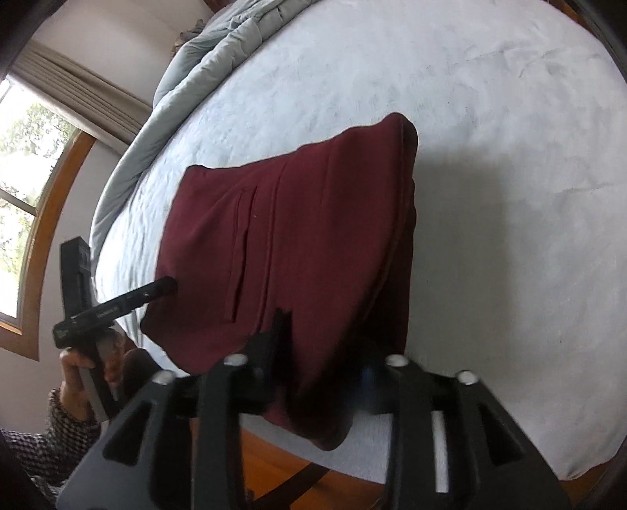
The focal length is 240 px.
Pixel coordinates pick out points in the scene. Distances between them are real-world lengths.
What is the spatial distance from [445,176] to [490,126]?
0.074 m

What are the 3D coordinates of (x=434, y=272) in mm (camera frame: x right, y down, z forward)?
(76, 8, 138)

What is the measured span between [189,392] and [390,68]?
0.368 m

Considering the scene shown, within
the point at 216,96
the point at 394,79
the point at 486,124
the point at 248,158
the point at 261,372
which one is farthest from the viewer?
the point at 216,96

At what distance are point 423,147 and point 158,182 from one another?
24.96 inches

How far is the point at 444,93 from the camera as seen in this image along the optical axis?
6.76 inches

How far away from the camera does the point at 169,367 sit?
28.2 centimetres

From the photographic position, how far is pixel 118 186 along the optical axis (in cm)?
61.4

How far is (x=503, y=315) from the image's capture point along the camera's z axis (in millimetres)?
105

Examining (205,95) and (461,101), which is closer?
(461,101)

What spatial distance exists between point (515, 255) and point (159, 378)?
0.621 feet

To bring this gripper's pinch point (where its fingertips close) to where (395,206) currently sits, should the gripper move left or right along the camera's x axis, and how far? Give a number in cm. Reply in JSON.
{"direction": "right", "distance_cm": 3.7}

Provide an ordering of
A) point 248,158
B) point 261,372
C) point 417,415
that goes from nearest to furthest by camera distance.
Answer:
point 417,415 < point 261,372 < point 248,158

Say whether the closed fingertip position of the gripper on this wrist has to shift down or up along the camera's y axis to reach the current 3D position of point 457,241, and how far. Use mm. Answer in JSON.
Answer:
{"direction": "up", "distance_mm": 48}

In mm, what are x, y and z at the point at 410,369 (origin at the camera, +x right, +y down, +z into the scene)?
(33, 37, 70)

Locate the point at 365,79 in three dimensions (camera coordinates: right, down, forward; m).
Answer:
(0.070, -0.237, 0.247)

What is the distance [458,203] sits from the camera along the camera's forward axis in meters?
0.140

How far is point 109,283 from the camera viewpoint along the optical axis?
0.501m

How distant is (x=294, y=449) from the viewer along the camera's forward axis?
152mm

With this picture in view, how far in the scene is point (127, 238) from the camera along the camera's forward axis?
0.502m

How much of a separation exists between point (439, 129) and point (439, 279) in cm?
13.3

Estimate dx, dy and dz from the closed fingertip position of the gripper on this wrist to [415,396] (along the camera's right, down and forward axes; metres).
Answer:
(0.030, 0.005, -0.071)

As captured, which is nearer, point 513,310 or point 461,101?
point 513,310

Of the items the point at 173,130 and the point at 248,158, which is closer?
the point at 248,158

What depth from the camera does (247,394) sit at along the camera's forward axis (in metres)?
0.065

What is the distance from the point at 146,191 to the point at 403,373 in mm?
750

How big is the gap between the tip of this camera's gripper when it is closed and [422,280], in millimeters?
73
